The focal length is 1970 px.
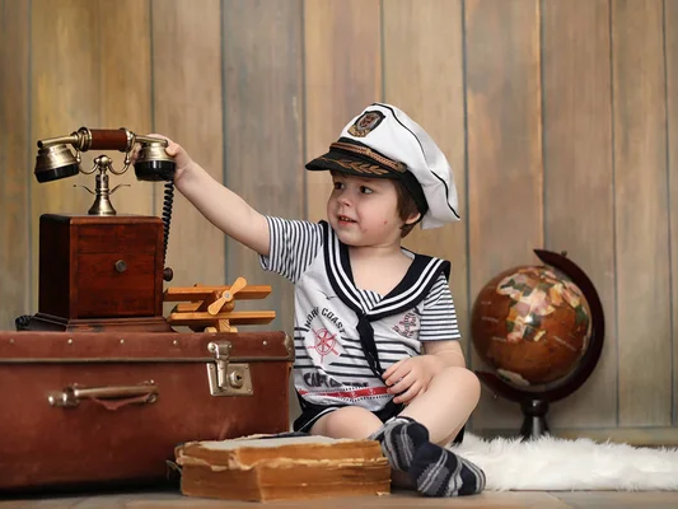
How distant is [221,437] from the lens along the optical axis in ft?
14.3

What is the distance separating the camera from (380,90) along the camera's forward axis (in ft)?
21.1

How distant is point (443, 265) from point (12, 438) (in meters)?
1.66

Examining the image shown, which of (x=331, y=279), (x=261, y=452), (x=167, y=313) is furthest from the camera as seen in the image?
(x=167, y=313)

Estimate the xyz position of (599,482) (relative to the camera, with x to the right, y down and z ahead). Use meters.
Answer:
(0.57, 0.50, 4.27)

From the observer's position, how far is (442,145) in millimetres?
6465

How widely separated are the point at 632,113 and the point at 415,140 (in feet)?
5.30

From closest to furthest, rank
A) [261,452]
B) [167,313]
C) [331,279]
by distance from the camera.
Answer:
1. [261,452]
2. [331,279]
3. [167,313]

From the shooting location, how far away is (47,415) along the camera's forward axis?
13.0 feet

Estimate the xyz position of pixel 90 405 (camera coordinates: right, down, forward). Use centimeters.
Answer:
(-51, 31, 406)

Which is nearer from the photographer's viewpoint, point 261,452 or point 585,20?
point 261,452

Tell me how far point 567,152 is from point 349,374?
1806 mm

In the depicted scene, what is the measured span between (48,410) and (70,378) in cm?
10

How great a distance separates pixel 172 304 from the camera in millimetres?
6320

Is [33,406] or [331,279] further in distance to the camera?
[331,279]

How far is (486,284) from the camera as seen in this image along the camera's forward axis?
6173 millimetres

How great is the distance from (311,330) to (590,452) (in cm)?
79

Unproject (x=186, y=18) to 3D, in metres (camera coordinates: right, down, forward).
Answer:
(-0.49, -0.76, 6.35)

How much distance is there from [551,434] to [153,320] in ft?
7.05

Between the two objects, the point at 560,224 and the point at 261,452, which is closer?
the point at 261,452

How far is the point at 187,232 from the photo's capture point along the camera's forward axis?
6.36 m

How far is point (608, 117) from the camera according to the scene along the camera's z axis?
256 inches

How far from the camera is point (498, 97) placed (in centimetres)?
648
